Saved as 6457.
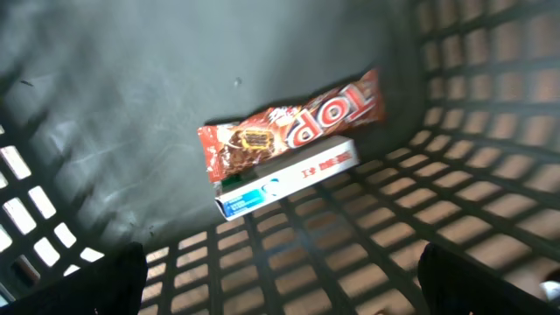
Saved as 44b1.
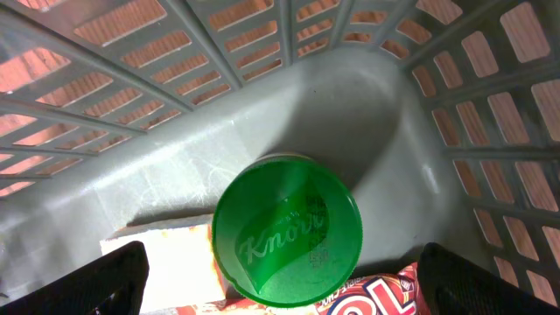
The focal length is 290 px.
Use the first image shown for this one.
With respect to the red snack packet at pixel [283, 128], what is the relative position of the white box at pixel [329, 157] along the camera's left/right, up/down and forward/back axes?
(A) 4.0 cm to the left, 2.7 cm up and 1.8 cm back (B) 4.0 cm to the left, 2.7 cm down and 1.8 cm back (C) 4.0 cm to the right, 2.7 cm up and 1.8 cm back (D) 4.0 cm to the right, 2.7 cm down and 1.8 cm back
D
